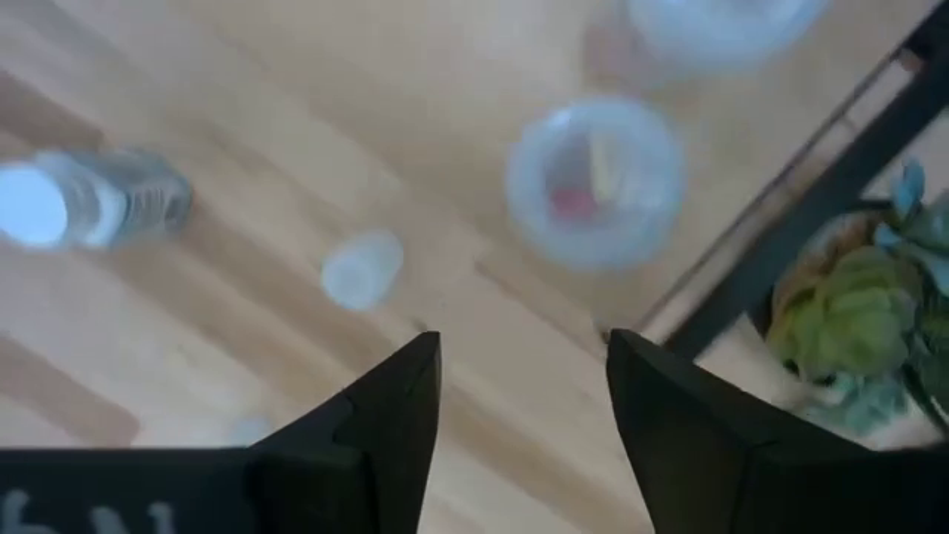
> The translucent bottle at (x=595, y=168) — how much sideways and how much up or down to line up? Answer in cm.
5.9 cm to the right and 1.0 cm up
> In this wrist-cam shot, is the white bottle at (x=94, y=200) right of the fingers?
no
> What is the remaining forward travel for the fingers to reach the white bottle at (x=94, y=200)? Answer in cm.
13.6 cm
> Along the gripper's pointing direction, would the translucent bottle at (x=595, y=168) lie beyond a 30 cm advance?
no
